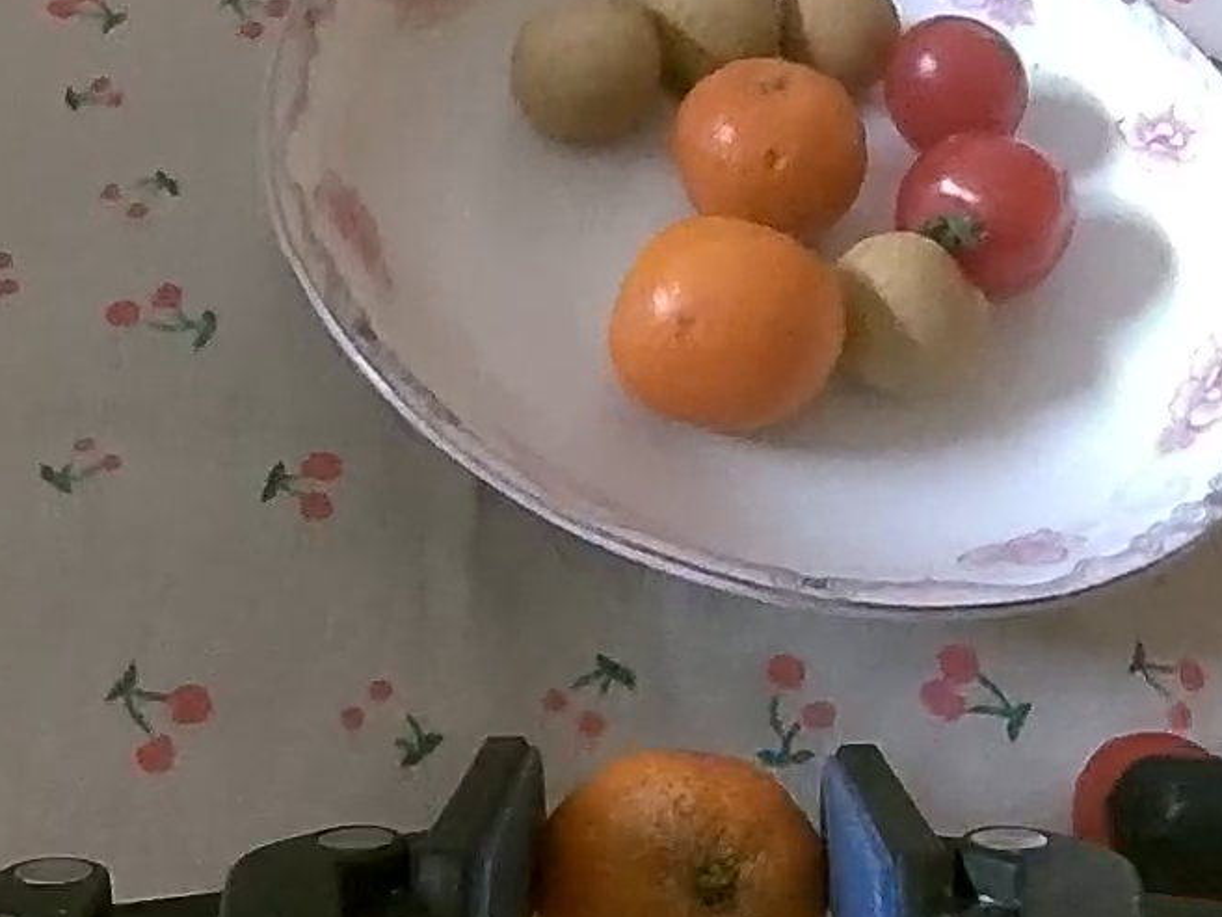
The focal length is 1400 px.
**Rotate the picture 270 degrees clockwise. Does the red tomato @ x=979, y=194 end up below or above the orange @ x=679, y=867? Format: JSON**
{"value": "above"}

**Would the horizontal pixel coordinate of the centre be larger than that of the red tomato @ x=979, y=194? Format: JSON**
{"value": "no"}

